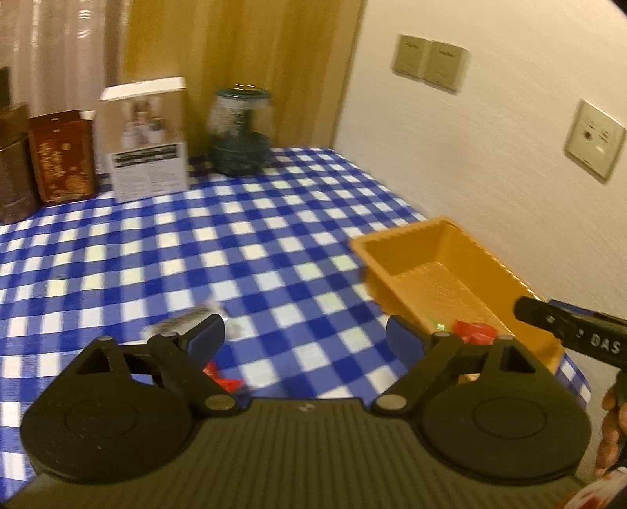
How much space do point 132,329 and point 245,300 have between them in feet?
0.425

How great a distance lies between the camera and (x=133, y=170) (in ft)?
1.306

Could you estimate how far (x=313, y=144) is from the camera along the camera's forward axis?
2.340 feet

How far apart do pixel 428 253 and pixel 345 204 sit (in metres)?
0.177

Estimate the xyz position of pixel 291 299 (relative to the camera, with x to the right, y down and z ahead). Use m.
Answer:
(-0.015, 0.059, 0.330)

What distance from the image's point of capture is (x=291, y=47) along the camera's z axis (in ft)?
1.695

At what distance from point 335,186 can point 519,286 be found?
38.1 centimetres

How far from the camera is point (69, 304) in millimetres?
253

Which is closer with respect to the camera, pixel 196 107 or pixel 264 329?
pixel 264 329

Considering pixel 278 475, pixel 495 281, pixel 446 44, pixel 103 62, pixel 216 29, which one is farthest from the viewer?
pixel 103 62

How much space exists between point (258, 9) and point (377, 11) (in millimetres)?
269

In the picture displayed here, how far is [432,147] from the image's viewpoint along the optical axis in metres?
0.487

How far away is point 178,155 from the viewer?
425 mm

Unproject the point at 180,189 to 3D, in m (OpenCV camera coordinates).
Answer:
(-0.212, -0.099, 0.462)

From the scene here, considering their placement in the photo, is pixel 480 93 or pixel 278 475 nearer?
pixel 278 475

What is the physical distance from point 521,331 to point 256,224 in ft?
1.380

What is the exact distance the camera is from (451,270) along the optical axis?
411 mm

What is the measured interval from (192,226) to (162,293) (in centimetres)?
12.9

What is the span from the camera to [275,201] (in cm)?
48.9

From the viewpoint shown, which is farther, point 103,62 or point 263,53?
point 103,62

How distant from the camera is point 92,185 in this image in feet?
1.317

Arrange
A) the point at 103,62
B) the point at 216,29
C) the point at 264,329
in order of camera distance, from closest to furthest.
the point at 264,329, the point at 216,29, the point at 103,62

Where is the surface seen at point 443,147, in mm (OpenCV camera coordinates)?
(250, -181, 467)
